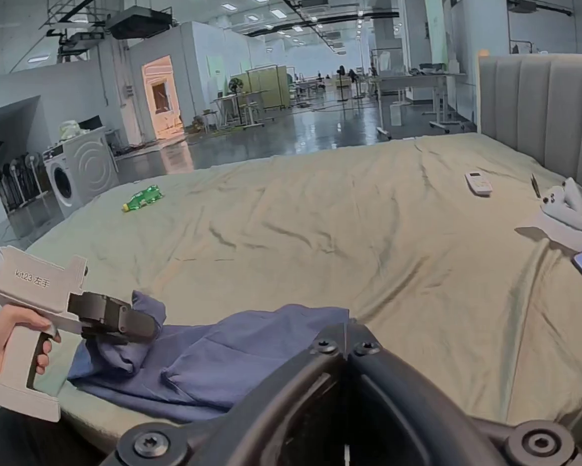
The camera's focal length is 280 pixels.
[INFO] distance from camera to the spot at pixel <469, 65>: 104.8 in.
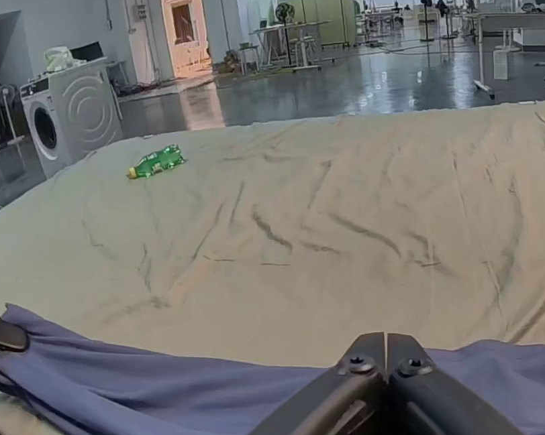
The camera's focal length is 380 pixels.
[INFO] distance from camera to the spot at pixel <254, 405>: 13.6 in.
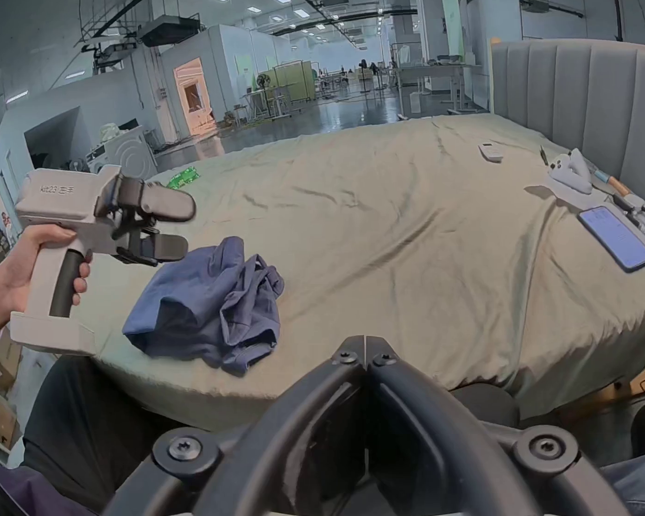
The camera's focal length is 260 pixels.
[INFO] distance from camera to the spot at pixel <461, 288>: 11.7 in.
